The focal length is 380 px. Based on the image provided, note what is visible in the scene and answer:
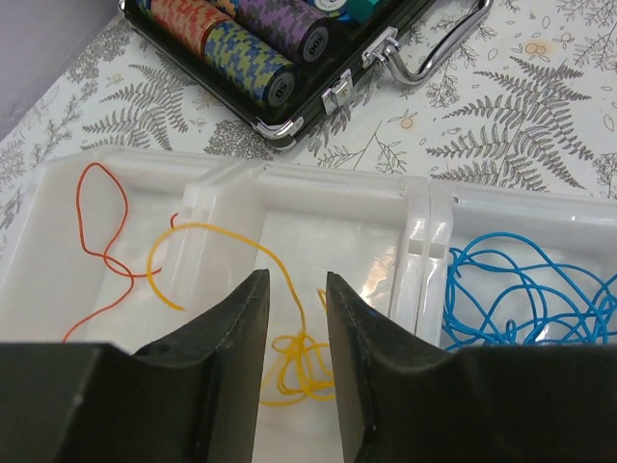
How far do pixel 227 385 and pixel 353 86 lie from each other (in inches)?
10.87

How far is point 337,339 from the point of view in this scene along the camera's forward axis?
9.9 cm

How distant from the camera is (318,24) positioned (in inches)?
10.46

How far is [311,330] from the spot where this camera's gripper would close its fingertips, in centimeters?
11.5

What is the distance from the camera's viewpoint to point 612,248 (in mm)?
216

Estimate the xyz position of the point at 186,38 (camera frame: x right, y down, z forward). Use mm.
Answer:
(-89, -152, 290)

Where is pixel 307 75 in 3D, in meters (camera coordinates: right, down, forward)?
(0.004, -0.115, 0.273)

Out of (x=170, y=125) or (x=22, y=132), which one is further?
(x=22, y=132)

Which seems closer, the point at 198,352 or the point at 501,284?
the point at 198,352

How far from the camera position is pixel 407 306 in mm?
172

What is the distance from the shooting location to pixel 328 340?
9.85 inches

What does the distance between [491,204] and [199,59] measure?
0.23 meters

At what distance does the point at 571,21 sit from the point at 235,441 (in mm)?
350

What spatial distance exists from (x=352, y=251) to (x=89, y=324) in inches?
8.11

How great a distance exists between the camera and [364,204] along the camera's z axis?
0.24 metres

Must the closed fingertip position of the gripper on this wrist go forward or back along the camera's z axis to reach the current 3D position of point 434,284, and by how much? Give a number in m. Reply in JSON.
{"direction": "forward", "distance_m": 0.024}

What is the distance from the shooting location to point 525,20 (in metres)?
0.28

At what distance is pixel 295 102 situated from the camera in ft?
0.85

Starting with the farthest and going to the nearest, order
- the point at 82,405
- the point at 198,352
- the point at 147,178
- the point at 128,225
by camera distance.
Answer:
the point at 128,225
the point at 147,178
the point at 198,352
the point at 82,405

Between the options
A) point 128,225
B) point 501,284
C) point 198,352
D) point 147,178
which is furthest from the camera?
point 128,225

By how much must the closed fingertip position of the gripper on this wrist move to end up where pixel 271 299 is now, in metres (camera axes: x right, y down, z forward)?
(-0.019, 0.027, 0.116)

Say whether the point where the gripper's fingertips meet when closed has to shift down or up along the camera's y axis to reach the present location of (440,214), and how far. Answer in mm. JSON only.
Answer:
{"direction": "up", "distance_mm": 28}

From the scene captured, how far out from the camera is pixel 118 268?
11.56 inches

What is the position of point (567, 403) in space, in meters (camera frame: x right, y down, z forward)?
(0.022, 0.014, 0.031)

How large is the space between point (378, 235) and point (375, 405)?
0.21 m

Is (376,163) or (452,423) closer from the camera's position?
(452,423)

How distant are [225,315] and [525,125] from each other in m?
0.26
